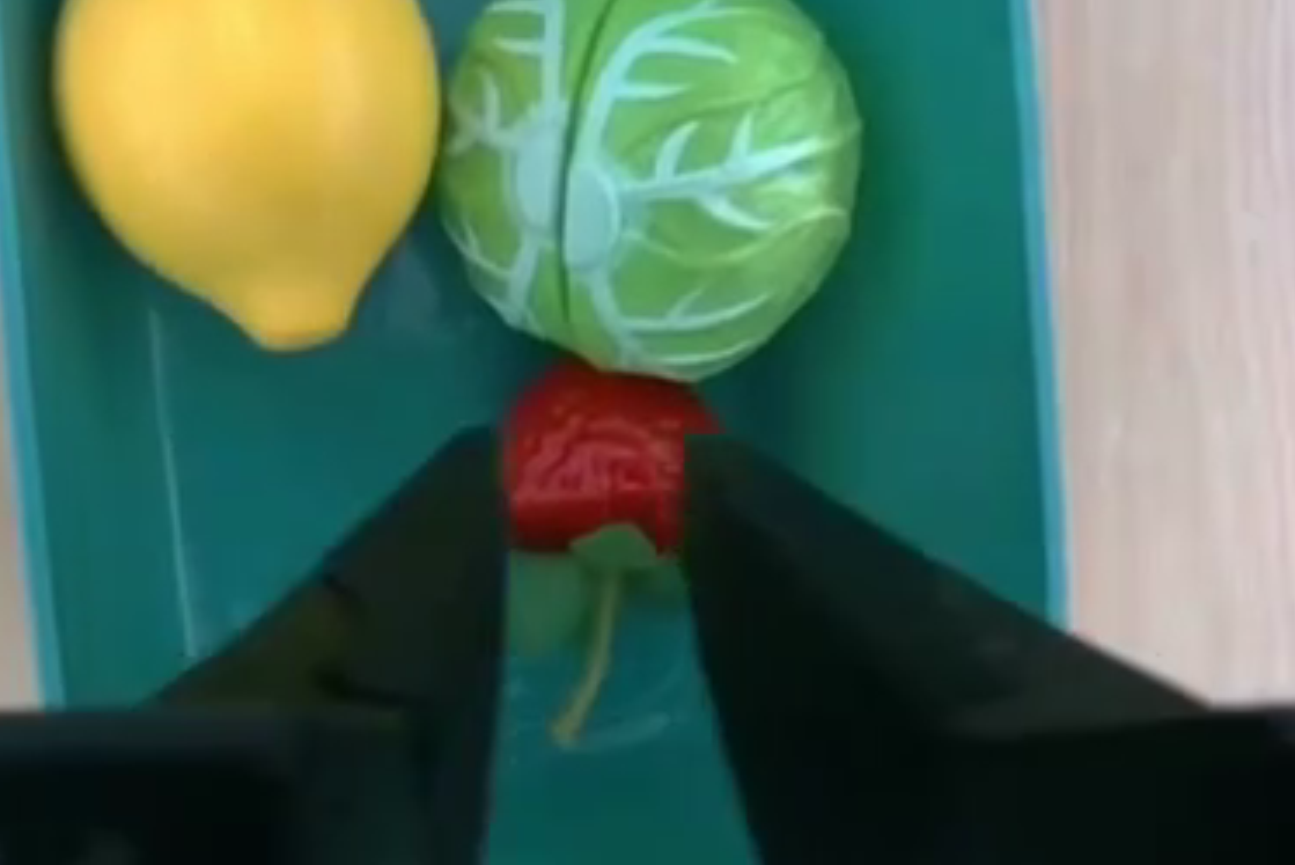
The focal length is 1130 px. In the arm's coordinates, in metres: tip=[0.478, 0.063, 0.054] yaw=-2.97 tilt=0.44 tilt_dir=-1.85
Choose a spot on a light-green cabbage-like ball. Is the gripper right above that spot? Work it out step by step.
Light-green cabbage-like ball: pixel (647, 168)
Going straight down, the gripper lands at: (548, 465)
Error right in the picture: about 0.007 m
Error up in the picture: about 0.032 m
Picture right, in the arm's axes = (cos(yaw), sin(yaw)) = (cos(-2.97), sin(-2.97)) = (-0.985, -0.171)
Picture up, in the arm's axes = (-sin(yaw), cos(yaw)) = (0.171, -0.985)
Move = error right * picture right + error up * picture up = 0.007 * (-0.985, -0.171) + 0.032 * (0.171, -0.985) = (-0.001, -0.033) m
Goal = tip + move = (0.478, 0.063) + (-0.001, -0.033) = (0.477, 0.030) m
Distance to move = sqrt((-0.001)^2 + (-0.033)^2) = 0.033 m
Lined up (within 0.02 m)? 0.033 >= 0.02, so no
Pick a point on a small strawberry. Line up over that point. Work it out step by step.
Small strawberry: pixel (598, 453)
Going straight down, the gripper lands at: (548, 465)
Error right in the picture: about 0.005 m
Error up in the picture: about 0.001 m
Picture right, in the arm's axes = (cos(yaw), sin(yaw)) = (cos(-2.97), sin(-2.97)) = (-0.985, -0.171)
Picture up, in the arm's axes = (-sin(yaw), cos(yaw)) = (0.171, -0.985)
Move = error right * picture right + error up * picture up = 0.005 * (-0.985, -0.171) + 0.001 * (0.171, -0.985) = (-0.005, -0.002) m
Goal = tip + move = (0.478, 0.063) + (-0.005, -0.002) = (0.473, 0.061) m
Distance to move = sqrt((-0.005)^2 + (-0.002)^2) = 0.005 m
Lined up before moving (within 0.02 m)? 0.005 < 0.02, so yes
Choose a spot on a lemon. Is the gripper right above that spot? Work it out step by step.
Lemon: pixel (248, 71)
Going straight down, the gripper lands at: (548, 465)
Error right in the picture: about -0.035 m
Error up in the picture: about 0.041 m
Picture right, in the arm's axes = (cos(yaw), sin(yaw)) = (cos(-2.97), sin(-2.97)) = (-0.985, -0.171)
Picture up, in the arm's axes = (-sin(yaw), cos(yaw)) = (0.171, -0.985)
Move = error right * picture right + error up * picture up = -0.035 * (-0.985, -0.171) + 0.041 * (0.171, -0.985) = (0.041, -0.034) m
Goal = tip + move = (0.478, 0.063) + (0.041, -0.034) = (0.519, 0.029) m
Distance to move = sqrt(0.041^2 + (-0.034)^2) = 0.053 m
Lined up (within 0.02 m)? 0.053 >= 0.02, so no
